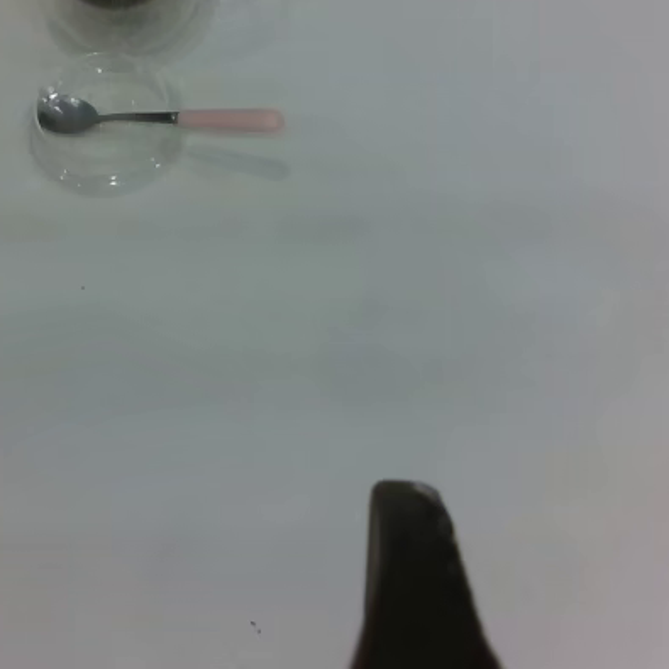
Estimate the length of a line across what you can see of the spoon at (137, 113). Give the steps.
Physical size: about 13.7 cm
Edges: (36, 113), (281, 113)
Size in the image = 281 - 36 = 245 px
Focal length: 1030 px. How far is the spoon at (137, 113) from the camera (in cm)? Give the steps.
Distance from the camera = focal length * physical size / size in the image = 1030 * 13.7 / 245 = 57.6 cm
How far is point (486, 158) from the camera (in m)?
0.56
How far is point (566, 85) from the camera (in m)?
0.58
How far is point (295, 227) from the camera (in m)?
0.54
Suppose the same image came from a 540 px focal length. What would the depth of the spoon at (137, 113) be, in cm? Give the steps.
Distance from the camera = focal length * physical size / size in the image = 540 * 13.7 / 245 = 30.2 cm
